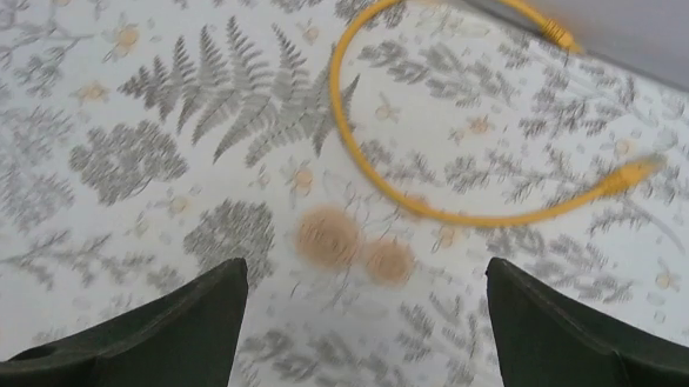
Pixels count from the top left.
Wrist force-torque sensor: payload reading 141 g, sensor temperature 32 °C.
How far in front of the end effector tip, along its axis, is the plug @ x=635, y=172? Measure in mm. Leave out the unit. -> 129
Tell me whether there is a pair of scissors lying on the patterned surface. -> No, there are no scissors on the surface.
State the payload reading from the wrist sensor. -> 141 g
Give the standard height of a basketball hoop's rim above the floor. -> 10 feet (about 3.05 m)
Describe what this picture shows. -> A yellow cable lies curved across a white surface printed with grey leaves and tan flowers, with two dark gripper fingers at the bottom and a grey object at the upper right edge.
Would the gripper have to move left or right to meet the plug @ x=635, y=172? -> right
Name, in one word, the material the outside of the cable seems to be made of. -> Plastic
